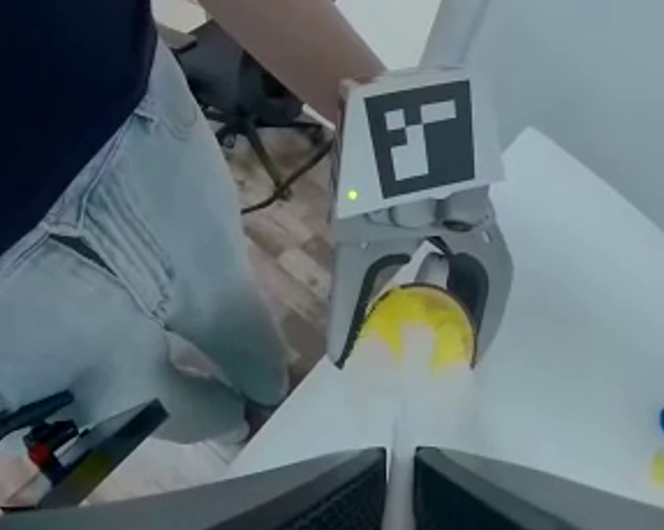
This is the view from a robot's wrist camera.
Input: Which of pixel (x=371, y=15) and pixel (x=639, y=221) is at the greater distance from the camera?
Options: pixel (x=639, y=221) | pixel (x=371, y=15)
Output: pixel (x=371, y=15)
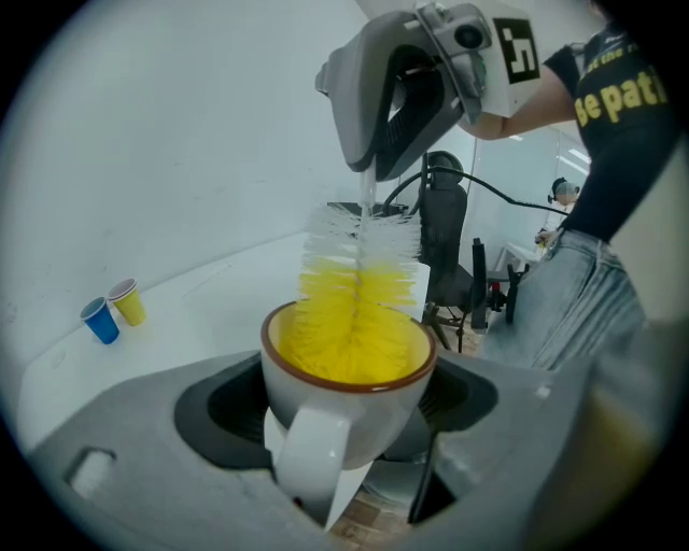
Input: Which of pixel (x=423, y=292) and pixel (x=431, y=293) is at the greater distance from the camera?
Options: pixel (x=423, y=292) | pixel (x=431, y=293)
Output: pixel (x=431, y=293)
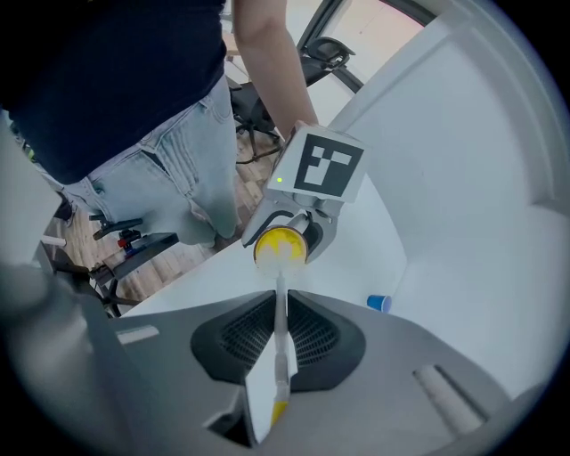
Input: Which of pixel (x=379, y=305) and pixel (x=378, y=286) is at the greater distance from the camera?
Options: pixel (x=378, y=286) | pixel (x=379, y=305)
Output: pixel (x=378, y=286)
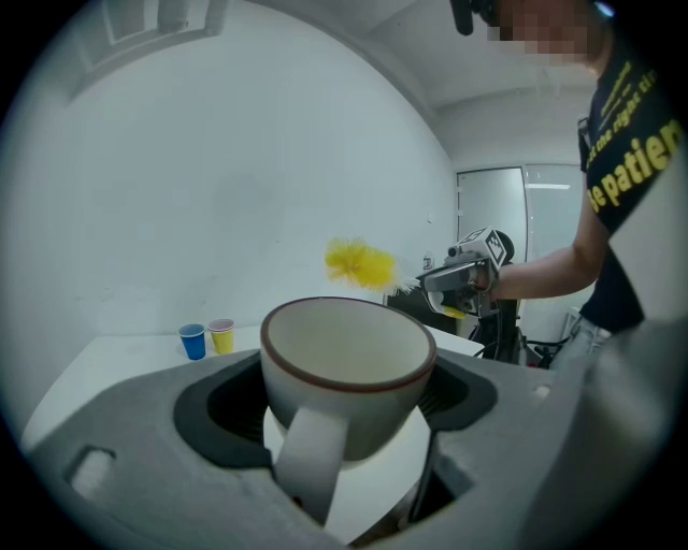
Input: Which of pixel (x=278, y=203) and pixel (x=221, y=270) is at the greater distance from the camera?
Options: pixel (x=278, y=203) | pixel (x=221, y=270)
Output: pixel (x=278, y=203)
